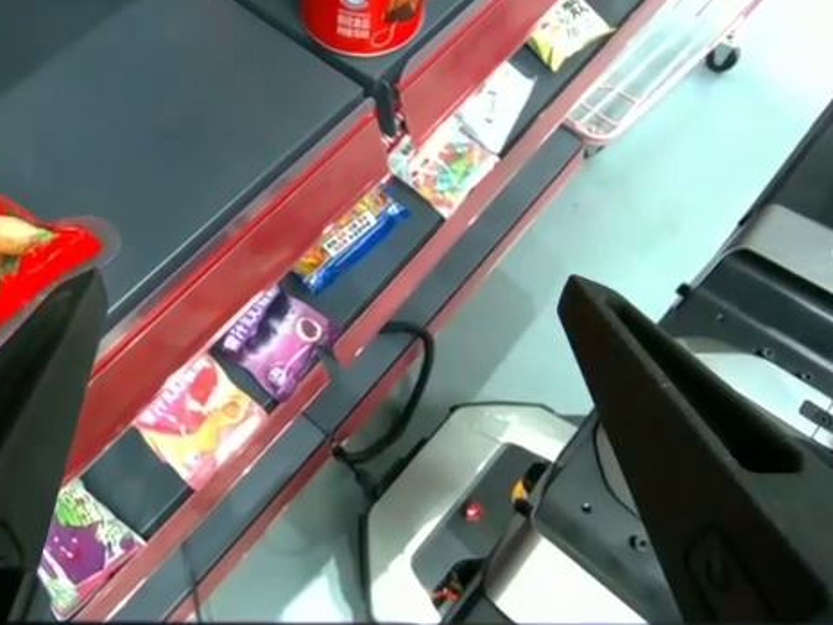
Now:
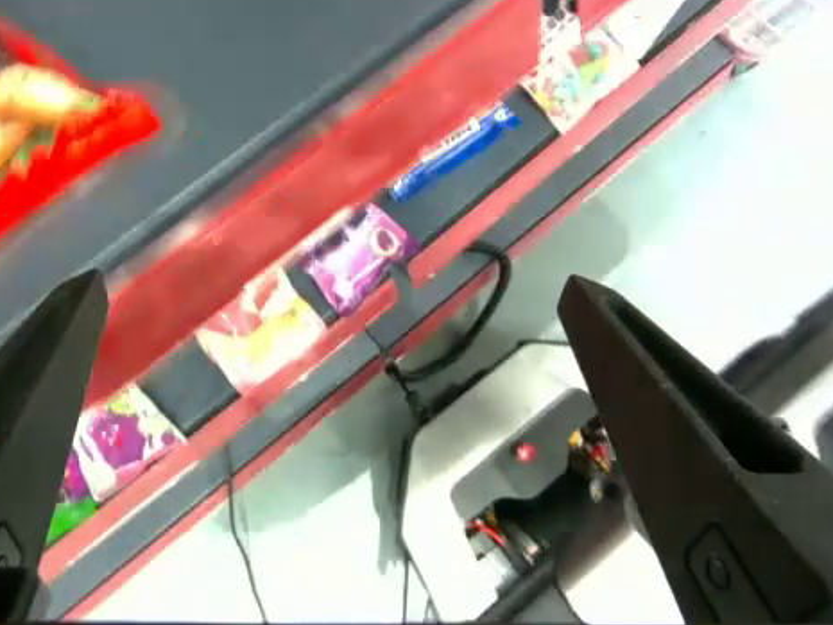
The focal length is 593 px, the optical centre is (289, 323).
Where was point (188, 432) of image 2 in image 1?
[147, 534]
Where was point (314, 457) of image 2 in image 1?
[276, 555]
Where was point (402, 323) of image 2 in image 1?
[341, 406]
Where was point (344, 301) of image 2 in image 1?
[280, 388]
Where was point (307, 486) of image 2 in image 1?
[274, 584]
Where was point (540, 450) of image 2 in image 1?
[487, 507]
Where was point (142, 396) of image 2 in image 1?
[97, 505]
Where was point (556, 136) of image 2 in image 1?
[443, 222]
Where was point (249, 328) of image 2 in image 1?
[195, 425]
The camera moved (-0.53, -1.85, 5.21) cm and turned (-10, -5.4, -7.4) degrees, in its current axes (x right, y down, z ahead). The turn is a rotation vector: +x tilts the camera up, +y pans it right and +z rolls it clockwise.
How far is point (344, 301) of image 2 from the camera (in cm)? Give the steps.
Same point in image 1: (280, 388)
Lens distortion: small
With the camera's turn undone = (280, 388) rotated by (10, 5.4, 7.4) degrees = (334, 286)
Parallax in y = 286 - 301 = -15 px
Pixels from centre = 286 - 323 = -37 px
Depth = (focal length * move down - pixels from centre * move ahead) / parallax = (593 * (-1.85) - (-37) * 5.21) / (-15) = (-1097.05 - (-192.77)) / (-15) = -904.28 / (-15) = 60.3 cm
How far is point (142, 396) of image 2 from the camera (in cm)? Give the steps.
Same point in image 1: (97, 505)
Lens distortion: small
With the camera's turn undone = (97, 505) rotated by (10, 5.4, 7.4) degrees = (148, 373)
Parallax in y = 373 - 396 = -23 px
Pixels from centre = 373 - 323 = 50 px
Depth = (focal length * move down - pixels from centre * move ahead) / parallax = (593 * (-1.85) - 50 * 5.21) / (-23) = (-1097.05 - 260.5) / (-23) = -1357.55 / (-23) = 59.0 cm
